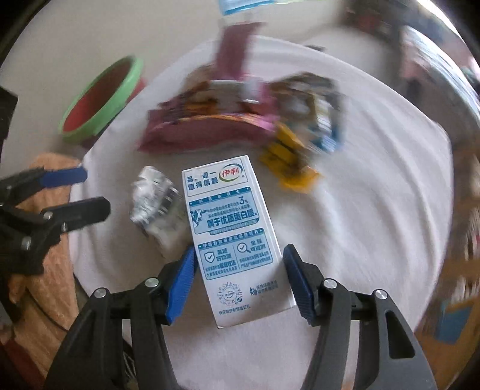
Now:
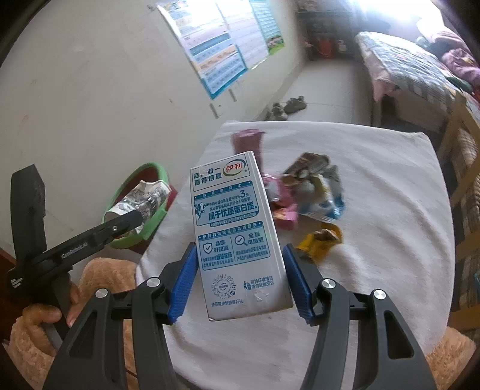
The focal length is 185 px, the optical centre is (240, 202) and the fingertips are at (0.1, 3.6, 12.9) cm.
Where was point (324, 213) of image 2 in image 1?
[311, 138]
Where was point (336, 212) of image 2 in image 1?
[325, 144]
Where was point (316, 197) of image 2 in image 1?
[306, 119]
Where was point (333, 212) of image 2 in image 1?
[322, 142]
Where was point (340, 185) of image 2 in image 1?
[340, 116]
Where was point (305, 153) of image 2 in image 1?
[308, 72]
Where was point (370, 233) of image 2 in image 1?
[362, 194]
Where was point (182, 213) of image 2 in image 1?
[141, 107]
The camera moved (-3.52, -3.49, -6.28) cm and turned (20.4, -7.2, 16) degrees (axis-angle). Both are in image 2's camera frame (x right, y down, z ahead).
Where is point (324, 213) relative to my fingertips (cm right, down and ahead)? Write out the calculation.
Same point in image 1: (311, 138)
Lens distortion: too large to triangulate
Depth by eye ≈ 21.9 cm
Right of the camera ≈ 10.8 cm
Down from the camera ≈ 1.4 cm
Offset = (right, down, depth) - fingertips = (10.8, 1.4, 21.9) - (0.1, 3.6, 12.9) = (10.7, -2.2, 9.0) cm
Between the fingers? no
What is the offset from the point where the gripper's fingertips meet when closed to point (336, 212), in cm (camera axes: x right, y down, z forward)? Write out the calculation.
Same point in image 1: (325, 144)
Lens distortion: too large to triangulate
Depth by eye ≈ 21.1 cm
Right of the camera ≈ 12.1 cm
Down from the camera ≈ 1.3 cm
Offset = (right, down, depth) - fingertips = (12.1, 1.3, 21.1) - (0.1, 3.6, 12.9) = (12.0, -2.3, 8.2) cm
Between the fingers? no
